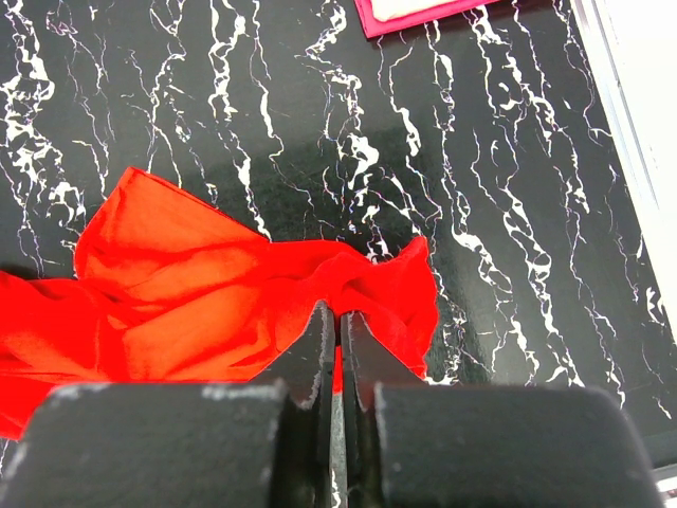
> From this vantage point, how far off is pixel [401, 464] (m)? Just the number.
0.031
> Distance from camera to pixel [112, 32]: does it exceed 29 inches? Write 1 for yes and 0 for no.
0
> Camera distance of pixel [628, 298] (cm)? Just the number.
41.8
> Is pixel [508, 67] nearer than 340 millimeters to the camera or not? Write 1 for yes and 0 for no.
0
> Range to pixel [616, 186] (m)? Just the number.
0.427
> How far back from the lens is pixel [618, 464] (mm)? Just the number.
30
